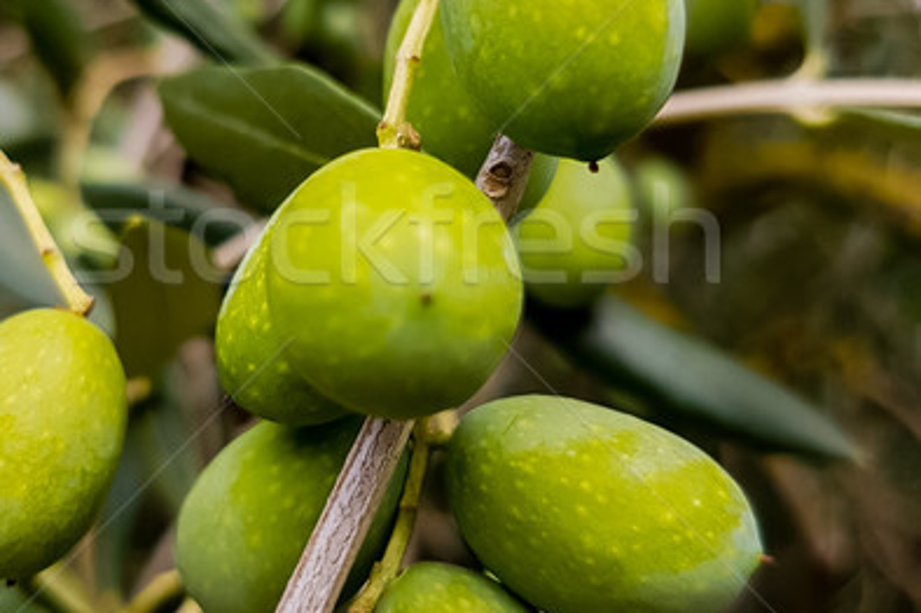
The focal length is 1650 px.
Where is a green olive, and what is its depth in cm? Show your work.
Pixel: (599, 515)
Edge pixels: (447, 448), (746, 581)
Span in the image = sqrt((746 - 447)^2 + (581 - 448)^2) = 327 px
Physical span ≈ 2.4 cm
Distance from the camera = focal length * physical span / span in the image = 1650 * 2.4 / 327 = 12.1 cm
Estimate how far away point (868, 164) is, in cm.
22.2
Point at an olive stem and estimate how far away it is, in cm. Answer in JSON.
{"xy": [396, 534], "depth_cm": 12.5}
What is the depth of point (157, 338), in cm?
16.9
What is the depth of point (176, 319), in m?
0.166
